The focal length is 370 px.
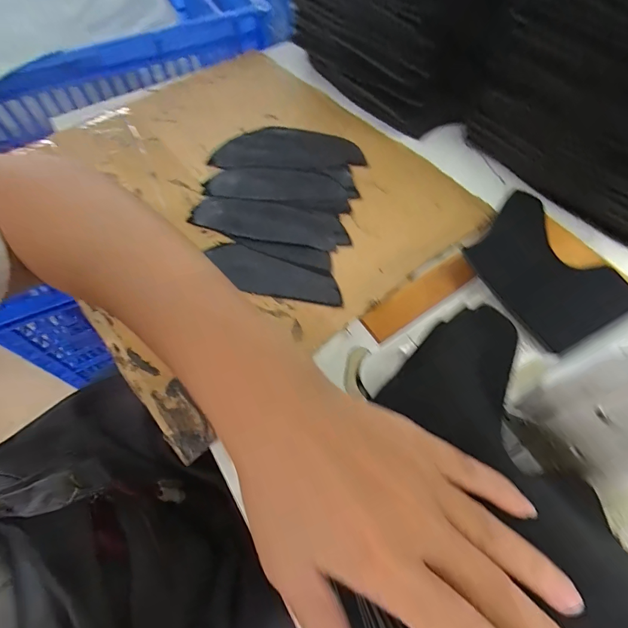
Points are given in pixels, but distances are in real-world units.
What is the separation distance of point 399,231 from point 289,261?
108 millimetres

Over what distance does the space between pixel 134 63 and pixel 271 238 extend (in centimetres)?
34.5

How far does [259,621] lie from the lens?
0.351 metres

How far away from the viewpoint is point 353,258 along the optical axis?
335mm

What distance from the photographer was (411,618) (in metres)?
0.131

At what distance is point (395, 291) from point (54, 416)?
37.8cm

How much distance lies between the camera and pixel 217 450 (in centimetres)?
26.3

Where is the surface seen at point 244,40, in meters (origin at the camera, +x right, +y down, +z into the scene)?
(-0.106, -0.415, 0.570)

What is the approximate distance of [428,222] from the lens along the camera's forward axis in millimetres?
359

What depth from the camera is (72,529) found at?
26.0 centimetres

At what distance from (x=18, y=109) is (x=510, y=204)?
0.583m

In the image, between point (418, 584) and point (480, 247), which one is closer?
point (418, 584)

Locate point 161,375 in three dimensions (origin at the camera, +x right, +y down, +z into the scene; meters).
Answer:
(-0.115, 0.047, 0.282)

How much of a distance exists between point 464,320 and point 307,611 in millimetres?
155

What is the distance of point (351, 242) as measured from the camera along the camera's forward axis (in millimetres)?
343

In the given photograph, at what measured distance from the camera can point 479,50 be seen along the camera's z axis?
37.7 centimetres

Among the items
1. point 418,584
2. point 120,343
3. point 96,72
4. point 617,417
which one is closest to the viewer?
point 418,584

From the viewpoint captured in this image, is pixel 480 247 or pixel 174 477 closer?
pixel 480 247

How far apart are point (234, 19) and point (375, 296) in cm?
46.9

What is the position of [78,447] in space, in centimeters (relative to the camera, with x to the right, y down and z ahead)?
(-25.1, 14.3, 40.0)

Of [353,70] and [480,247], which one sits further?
[353,70]

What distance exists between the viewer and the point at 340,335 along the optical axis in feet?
0.994

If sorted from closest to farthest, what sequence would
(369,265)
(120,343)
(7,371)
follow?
(120,343)
(369,265)
(7,371)
